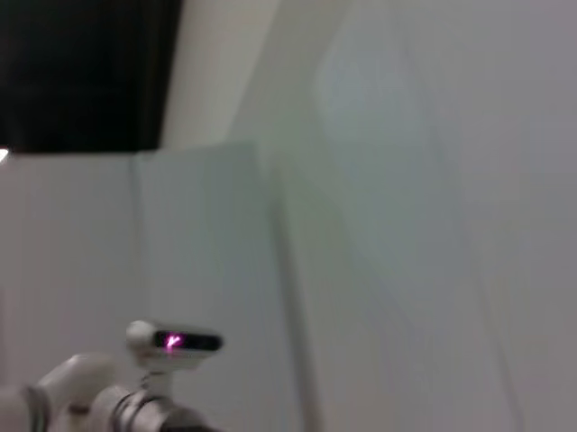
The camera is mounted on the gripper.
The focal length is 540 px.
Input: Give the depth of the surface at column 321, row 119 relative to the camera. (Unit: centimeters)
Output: roughly 104.3 centimeters
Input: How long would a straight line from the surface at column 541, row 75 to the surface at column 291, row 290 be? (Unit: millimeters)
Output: roughly 790 millimeters
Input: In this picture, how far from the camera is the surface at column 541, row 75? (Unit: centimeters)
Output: roughly 56.9 centimeters
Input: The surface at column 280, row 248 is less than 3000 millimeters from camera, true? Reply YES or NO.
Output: YES
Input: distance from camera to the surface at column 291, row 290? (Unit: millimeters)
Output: roughly 1245 millimeters
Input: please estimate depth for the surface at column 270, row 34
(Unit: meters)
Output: roughly 1.230 meters
